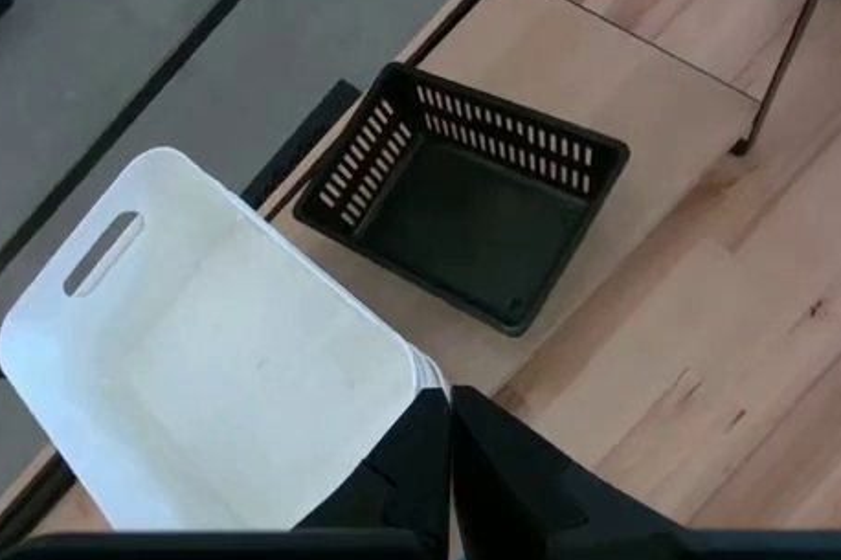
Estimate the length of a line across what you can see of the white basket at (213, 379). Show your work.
Actual size ≈ 15.6 cm
Opposite edges: (97, 503), (303, 257)
Size in pixels = √((303 − 97)² + (503 − 257)²) = 321 px
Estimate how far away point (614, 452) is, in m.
0.350
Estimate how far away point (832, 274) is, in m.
0.337
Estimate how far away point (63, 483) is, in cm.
46.7
